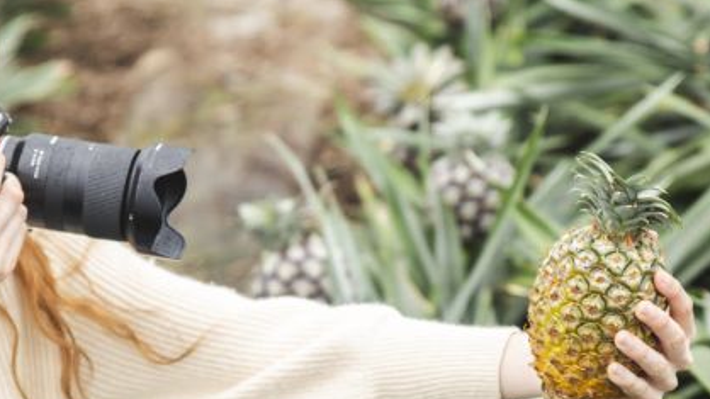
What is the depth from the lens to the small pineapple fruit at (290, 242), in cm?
271.7
